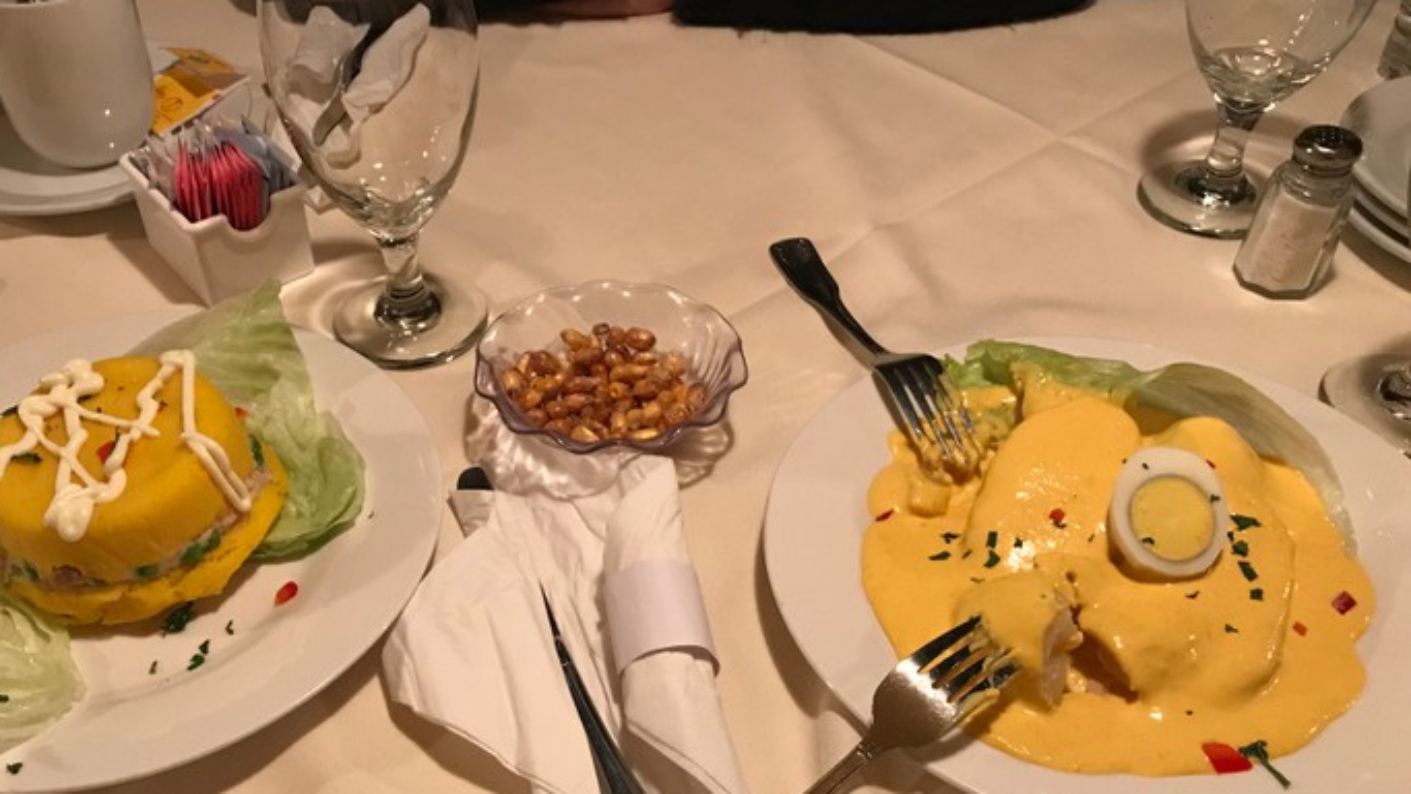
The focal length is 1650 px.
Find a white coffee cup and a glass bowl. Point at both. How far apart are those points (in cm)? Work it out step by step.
White coffee cup: pixel (65, 50), depth ≈ 78.5 cm
Glass bowl: pixel (618, 313), depth ≈ 74.6 cm
Offset across the image ≈ 29.3 cm
Depth offset = 78.5 - 74.6 = 3.9 cm
Straight-line distance = √(offset across the image² + depth offset²) = √(29.3² + 3.9²) = 29.6 cm
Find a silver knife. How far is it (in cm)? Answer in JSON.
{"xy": [616, 778], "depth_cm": 57.4}
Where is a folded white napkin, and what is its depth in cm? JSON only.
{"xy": [614, 654], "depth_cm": 60.1}
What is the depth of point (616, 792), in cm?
56.9
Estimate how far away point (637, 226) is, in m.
0.824
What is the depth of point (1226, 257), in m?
0.790
